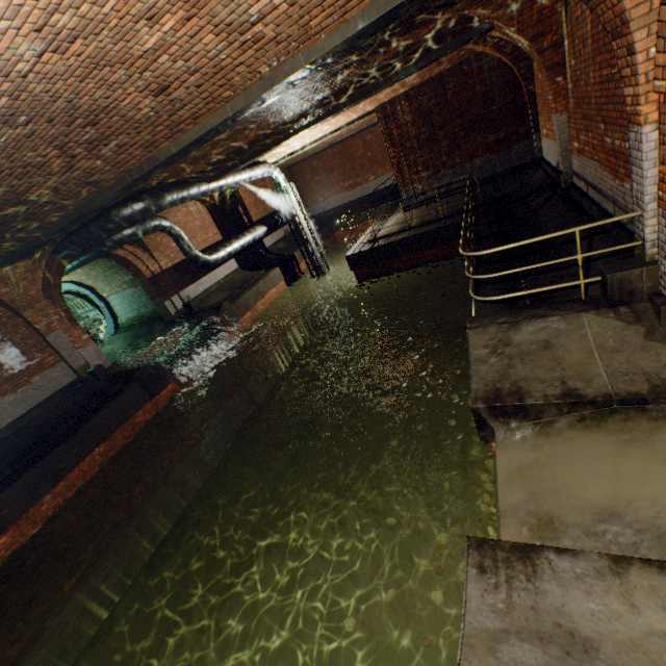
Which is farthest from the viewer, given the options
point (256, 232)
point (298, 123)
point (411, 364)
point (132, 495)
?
point (256, 232)

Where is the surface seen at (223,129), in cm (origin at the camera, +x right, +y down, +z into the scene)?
(-172, -318, 521)

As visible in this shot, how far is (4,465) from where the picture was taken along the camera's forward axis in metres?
8.28

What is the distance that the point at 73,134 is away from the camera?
4164 mm

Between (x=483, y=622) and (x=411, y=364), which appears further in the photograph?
(x=411, y=364)

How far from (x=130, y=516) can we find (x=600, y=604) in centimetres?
1100

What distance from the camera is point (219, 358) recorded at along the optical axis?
12.7 metres

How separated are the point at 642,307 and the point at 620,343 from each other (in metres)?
0.56

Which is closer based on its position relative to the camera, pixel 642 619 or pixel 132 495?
pixel 642 619

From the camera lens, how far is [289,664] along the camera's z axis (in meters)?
7.16

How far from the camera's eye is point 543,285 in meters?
5.62

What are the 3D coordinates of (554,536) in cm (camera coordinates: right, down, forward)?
(199, 183, 300)

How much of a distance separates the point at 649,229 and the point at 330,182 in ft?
75.6

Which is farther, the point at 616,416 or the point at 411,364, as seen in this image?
the point at 411,364

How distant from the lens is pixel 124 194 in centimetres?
657

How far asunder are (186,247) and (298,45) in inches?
384

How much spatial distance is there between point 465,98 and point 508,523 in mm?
13167

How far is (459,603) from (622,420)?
5.39 metres

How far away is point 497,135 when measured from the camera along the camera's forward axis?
460 inches

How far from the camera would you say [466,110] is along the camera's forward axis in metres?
11.6

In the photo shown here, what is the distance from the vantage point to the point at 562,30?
640 centimetres

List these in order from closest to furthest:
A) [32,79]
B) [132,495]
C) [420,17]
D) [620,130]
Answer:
[32,79]
[620,130]
[420,17]
[132,495]

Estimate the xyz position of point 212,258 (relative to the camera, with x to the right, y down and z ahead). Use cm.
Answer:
(-472, -292, 1308)
